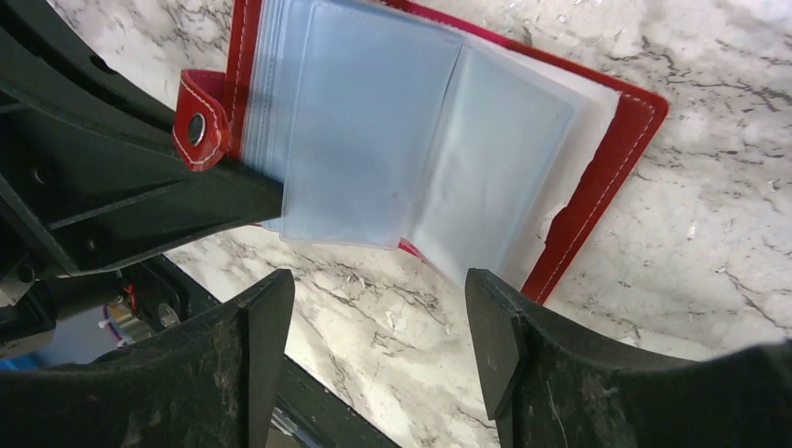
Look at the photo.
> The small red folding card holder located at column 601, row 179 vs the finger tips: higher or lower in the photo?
Higher.
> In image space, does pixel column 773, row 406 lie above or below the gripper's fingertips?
Below.
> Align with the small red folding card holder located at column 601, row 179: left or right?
Right.
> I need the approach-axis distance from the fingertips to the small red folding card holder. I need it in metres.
0.027 m.
